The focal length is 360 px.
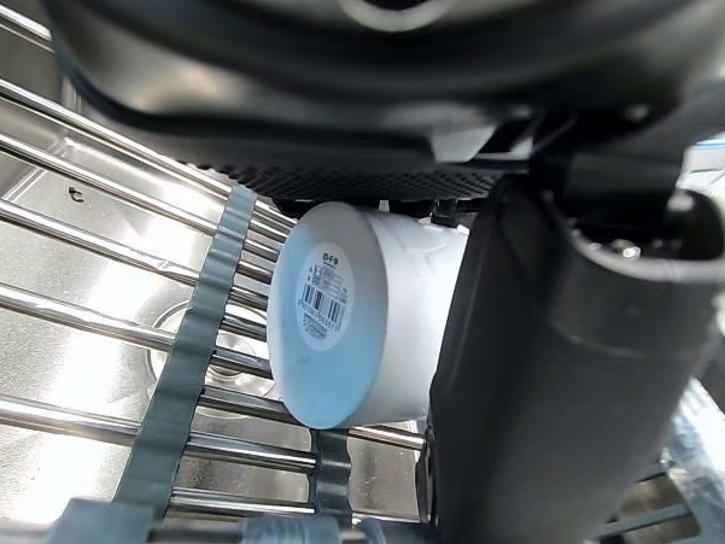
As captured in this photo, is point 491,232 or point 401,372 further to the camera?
point 401,372

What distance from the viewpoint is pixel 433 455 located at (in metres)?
0.069

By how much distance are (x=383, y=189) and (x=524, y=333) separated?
4.8 centimetres

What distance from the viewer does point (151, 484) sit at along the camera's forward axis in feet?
0.408

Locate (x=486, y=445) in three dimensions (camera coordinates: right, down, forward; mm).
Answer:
(20, 28, 56)

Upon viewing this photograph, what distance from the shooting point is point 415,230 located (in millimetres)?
92

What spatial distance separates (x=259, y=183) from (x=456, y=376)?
6.0 cm

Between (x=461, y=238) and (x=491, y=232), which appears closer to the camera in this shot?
(x=491, y=232)

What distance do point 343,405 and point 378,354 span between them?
0.67 inches

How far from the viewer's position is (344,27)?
0.044 meters

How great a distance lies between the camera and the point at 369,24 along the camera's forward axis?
0.043m

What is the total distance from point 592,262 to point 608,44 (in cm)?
2.4

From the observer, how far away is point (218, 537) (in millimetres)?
60

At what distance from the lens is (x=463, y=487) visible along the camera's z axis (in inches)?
2.42

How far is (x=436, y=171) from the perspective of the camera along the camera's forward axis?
0.221ft

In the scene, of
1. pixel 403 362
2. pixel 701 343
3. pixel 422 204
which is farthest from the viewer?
pixel 422 204

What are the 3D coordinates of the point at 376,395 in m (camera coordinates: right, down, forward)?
(0.003, 0.028, 0.081)

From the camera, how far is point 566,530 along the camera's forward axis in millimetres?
59

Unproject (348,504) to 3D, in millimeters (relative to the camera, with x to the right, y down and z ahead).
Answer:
(-5, 86, 128)

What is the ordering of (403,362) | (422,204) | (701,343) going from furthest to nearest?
1. (422,204)
2. (403,362)
3. (701,343)

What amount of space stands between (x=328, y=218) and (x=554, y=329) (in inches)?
2.61
